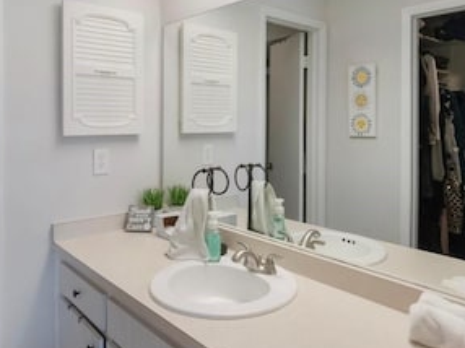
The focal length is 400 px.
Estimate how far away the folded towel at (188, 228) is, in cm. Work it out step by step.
Edge pixels: (191, 188), (186, 259)
Real size: about 27.8 cm
Size in the image = sqrt((191 - 186)^2 + (259 - 188)^2) = 71 px
Depth = focal length * real size / size in the image = 400 * 27.8 / 71 = 156.6 cm
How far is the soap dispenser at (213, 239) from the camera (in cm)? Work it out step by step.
Edge pixels: (209, 211), (216, 261)
Real size: about 19.2 cm
Size in the image = sqrt((216 - 209)^2 + (261 - 211)^2) = 50 px
Depth = focal length * real size / size in the image = 400 * 19.2 / 50 = 153.6 cm
